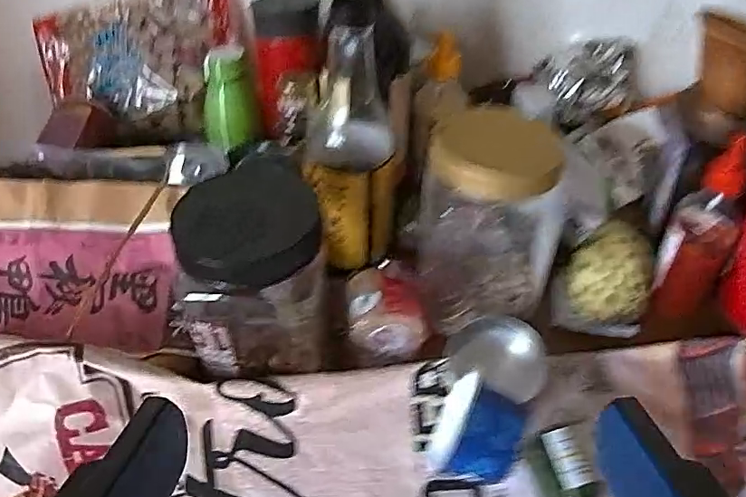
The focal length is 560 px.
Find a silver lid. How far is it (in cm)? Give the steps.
Location: (500, 355)
Edges: (458, 334), (547, 375)
Size in pixels = sqrt((547 - 458)^2 + (375 - 334)^2) = 98 px
Physical size ≈ 7.1 cm
Depth = focal length * physical size / size in pixels = 560 * 7.1 / 98 = 40.6 cm
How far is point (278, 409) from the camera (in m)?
0.36
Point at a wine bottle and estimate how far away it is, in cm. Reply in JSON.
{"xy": [368, 6], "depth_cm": 34.0}
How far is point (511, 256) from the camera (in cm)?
37.8
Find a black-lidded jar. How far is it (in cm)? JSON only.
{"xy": [251, 278], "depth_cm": 28.7}
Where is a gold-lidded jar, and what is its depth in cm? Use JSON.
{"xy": [491, 224], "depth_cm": 35.4}
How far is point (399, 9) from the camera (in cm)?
55.1
